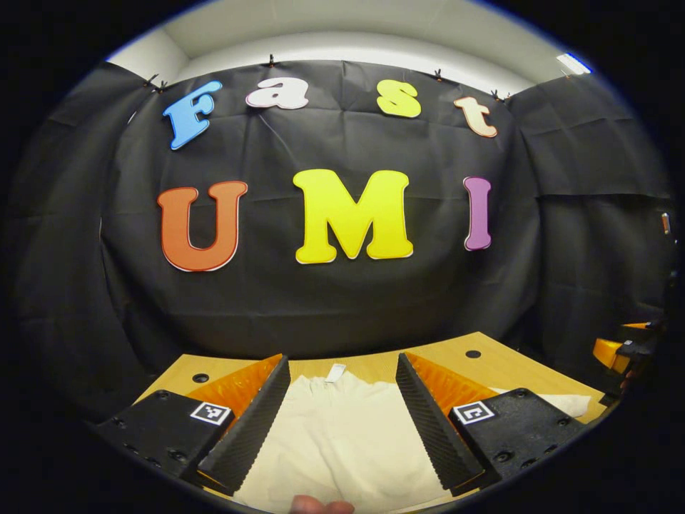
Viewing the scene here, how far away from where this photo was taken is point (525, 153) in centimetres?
66.7

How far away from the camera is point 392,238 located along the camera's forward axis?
2.201ft

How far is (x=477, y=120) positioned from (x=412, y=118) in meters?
0.319

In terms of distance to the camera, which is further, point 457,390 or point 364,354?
point 364,354

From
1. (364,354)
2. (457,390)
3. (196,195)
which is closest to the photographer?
(457,390)

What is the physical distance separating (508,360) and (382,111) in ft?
3.452

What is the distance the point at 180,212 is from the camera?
0.568 m

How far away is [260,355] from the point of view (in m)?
0.664

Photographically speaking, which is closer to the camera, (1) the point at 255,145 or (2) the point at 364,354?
(1) the point at 255,145

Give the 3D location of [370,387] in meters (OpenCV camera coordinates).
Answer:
(0.069, 0.369, 0.483)

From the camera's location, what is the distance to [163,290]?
0.578m

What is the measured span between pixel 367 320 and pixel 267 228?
439mm

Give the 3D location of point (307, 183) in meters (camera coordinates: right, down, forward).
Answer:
(-0.101, -0.239, 0.616)

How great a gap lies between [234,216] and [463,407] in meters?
0.678

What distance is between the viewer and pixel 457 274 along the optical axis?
0.719m

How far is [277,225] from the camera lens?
2.039 ft

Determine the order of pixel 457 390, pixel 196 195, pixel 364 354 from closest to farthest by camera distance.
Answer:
pixel 457 390, pixel 196 195, pixel 364 354

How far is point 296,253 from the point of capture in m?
0.639

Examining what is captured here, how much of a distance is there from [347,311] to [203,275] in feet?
1.533

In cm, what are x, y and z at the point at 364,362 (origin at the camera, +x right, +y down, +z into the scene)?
(6.6, 36.8, 63.4)

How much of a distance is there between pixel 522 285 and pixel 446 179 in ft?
2.059

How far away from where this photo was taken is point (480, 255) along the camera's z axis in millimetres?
723

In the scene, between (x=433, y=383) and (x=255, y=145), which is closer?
(x=433, y=383)
